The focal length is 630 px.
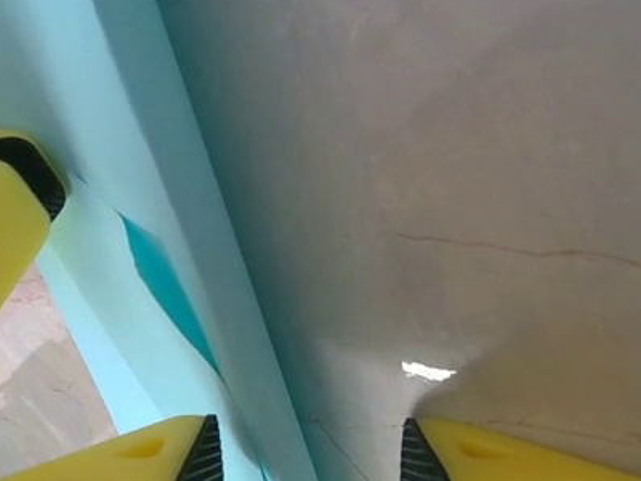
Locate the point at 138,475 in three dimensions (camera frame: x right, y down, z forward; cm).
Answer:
(-2.1, 2.6, 7.1)

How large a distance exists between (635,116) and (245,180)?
0.05m

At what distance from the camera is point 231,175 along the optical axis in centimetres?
8.8

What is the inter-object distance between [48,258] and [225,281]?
0.214 ft

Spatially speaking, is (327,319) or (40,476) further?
(327,319)

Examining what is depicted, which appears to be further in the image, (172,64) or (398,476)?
(398,476)

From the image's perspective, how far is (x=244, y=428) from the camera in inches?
4.25

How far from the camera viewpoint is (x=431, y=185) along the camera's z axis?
0.07 metres

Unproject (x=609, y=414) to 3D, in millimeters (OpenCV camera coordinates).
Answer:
(32, 19, 71)

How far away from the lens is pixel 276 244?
0.296ft

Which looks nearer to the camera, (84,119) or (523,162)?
(523,162)

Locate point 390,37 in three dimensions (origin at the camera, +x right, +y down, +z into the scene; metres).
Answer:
(0.007, -0.020, 0.062)

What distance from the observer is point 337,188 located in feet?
0.25

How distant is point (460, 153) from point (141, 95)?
1.69 inches

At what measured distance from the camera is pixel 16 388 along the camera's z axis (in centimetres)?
21.9

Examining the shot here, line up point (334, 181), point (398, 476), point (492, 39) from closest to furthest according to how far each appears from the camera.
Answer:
point (492, 39), point (334, 181), point (398, 476)

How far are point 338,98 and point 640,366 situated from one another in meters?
0.04

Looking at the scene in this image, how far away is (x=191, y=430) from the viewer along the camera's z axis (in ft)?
0.27

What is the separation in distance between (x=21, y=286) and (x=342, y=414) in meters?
0.10

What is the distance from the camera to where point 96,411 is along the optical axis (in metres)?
0.18

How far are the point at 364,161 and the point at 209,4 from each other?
27mm

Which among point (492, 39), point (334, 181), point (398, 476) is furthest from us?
point (398, 476)

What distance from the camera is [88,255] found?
12.5cm
